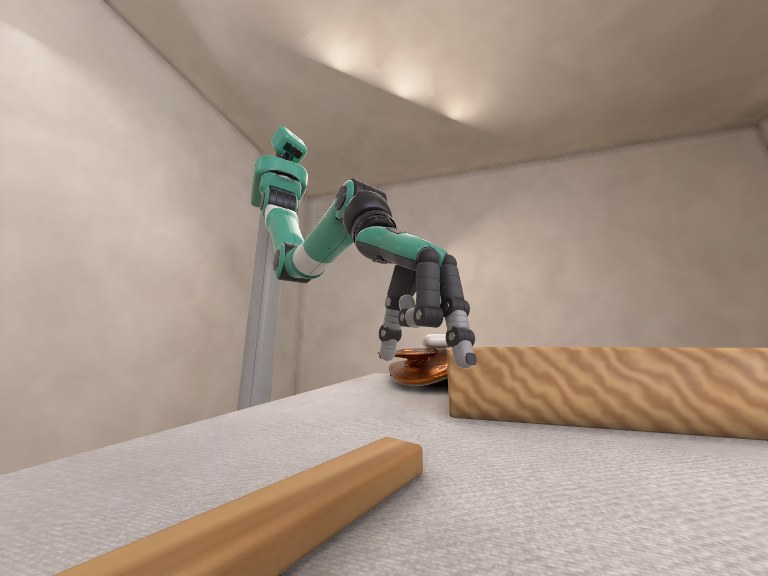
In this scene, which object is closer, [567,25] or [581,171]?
[567,25]

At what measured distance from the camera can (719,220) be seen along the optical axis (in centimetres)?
216.0

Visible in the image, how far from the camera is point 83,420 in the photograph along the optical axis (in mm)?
1286

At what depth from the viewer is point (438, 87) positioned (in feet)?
6.324

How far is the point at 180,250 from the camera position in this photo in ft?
5.844

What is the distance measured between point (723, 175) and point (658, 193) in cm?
45.6

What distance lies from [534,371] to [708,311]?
8.914 feet

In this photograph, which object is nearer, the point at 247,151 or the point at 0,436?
the point at 0,436

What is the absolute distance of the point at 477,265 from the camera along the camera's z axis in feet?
8.581

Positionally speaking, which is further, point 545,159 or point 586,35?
point 545,159

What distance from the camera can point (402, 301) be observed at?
30.8 cm

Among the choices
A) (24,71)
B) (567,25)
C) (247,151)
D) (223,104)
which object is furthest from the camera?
(247,151)

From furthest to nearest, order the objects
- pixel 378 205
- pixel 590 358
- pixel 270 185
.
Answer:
pixel 270 185
pixel 590 358
pixel 378 205

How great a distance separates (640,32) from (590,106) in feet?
1.650

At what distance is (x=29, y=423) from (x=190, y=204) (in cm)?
137.1

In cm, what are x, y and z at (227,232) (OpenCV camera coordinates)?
(-125.1, -44.4, 215.4)

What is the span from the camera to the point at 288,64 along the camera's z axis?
5.828ft

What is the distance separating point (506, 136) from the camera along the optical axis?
2369mm

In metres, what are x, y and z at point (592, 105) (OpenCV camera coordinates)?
(1.597, -1.398, 2.064)

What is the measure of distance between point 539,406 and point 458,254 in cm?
233.6

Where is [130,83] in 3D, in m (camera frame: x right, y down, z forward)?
(-1.464, -1.181, 1.556)

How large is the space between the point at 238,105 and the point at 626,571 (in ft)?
9.143

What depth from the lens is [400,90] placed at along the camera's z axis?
6.402 feet
